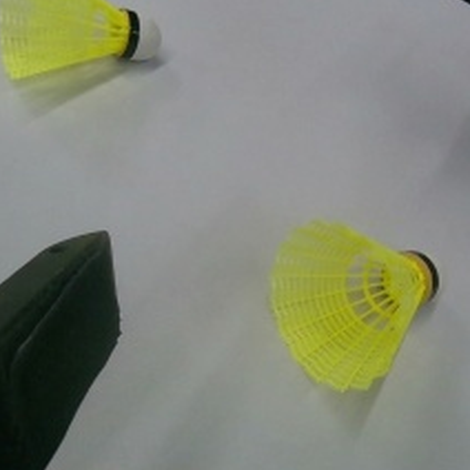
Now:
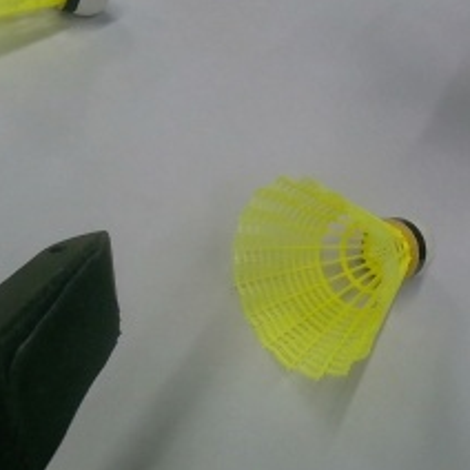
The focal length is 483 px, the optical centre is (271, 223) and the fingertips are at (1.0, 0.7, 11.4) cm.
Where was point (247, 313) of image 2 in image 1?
[282, 332]
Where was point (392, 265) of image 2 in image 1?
[409, 294]
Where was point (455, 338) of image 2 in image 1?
[463, 357]
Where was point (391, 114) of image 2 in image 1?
[410, 150]
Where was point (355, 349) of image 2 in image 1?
[375, 366]
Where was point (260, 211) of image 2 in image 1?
[295, 246]
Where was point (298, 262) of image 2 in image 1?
[326, 289]
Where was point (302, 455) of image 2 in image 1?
[328, 456]
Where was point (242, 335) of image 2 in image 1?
[276, 351]
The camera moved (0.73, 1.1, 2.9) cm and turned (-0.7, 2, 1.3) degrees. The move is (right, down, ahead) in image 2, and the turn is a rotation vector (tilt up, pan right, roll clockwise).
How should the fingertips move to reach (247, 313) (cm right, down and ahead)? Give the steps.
In image 1: (282, 332)
Lens distortion: small
Corrected for the turn = (282, 332) rotated by (0.7, -2, -1.3) degrees = (268, 326)
Parallax in x = 268 - 247 = 21 px
Pixels from centre = 268 - 271 = -3 px
Depth = (focal length × move right - pixels from centre × move ahead) / parallax = (483 × 0.73 - (-3) × 2.9) / 21 = (352.59 - (-8.7)) / 21 = 361.29 / 21 = 17.2 cm
Right of the camera = (x - centre x) × depth / focal length = (247 - 271) × 17.2 / 483 = -0.9 cm
Down from the camera = (y - centre y) × depth / focal length = (313 - 223) × 17.2 / 483 = 3.2 cm
Offset = (right, down, depth) - fingertips = (-0.9, 3.2, 17.2) - (1.0, 0.7, 11.4) = (-1.9, 2.5, 5.8) cm
Is that point where the fingertips would close? no
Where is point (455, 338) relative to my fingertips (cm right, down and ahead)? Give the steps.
In image 1: (463, 357)
Lens distortion: small
Corrected for the turn = (463, 357) rotated by (0.7, -2, -1.3) degrees = (446, 345)
Parallax in x = 446 - 455 = -9 px, too small to triangulate
Depth ≈ 20.1 cm
Right of the camera = (x - centre x) × depth / focal length = (455 - 271) × 20.1 / 483 = 7.7 cm
Down from the camera = (y - centre y) × depth / focal length = (338 - 223) × 20.1 / 483 = 4.8 cm
Offset = (right, down, depth) - fingertips = (7.7, 4.8, 20.1) - (1.0, 0.7, 11.4) = (6.7, 4.1, 8.7) cm
Is that point where the fingertips would close? no
